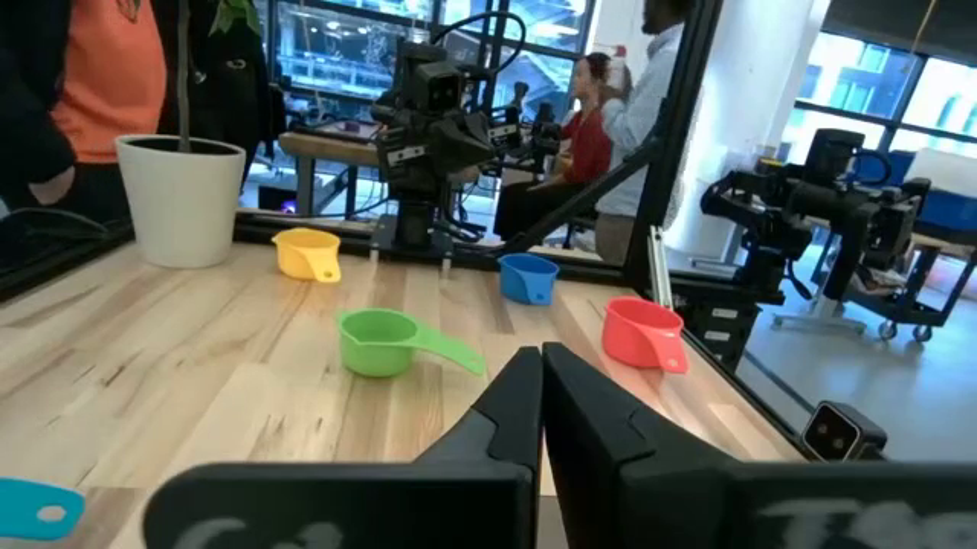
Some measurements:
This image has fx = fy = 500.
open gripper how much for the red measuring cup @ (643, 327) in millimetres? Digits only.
84

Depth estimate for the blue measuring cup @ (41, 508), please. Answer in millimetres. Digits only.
240

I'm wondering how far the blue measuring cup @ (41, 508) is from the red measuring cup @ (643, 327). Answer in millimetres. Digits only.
481

